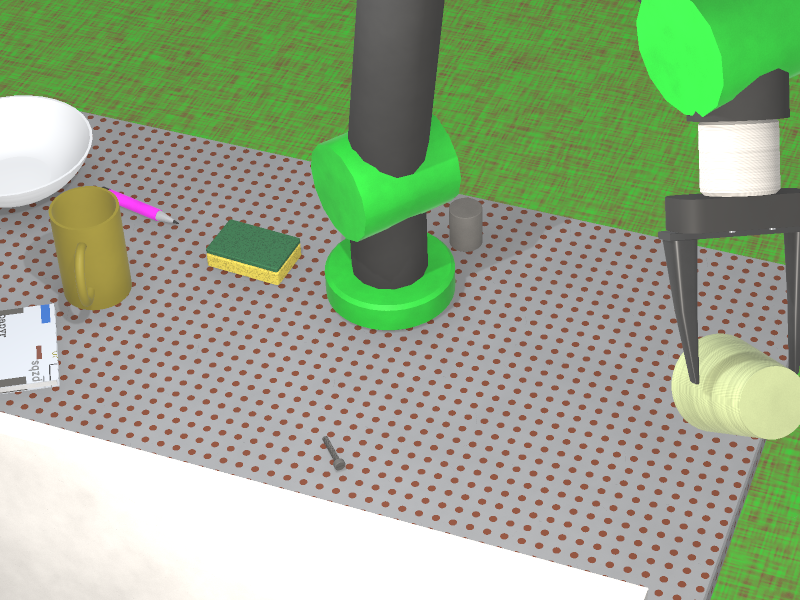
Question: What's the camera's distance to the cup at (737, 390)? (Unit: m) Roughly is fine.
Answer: 1.5

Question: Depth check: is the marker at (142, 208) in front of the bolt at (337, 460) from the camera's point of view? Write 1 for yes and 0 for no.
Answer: 0

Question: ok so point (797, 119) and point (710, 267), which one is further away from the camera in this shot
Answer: point (797, 119)

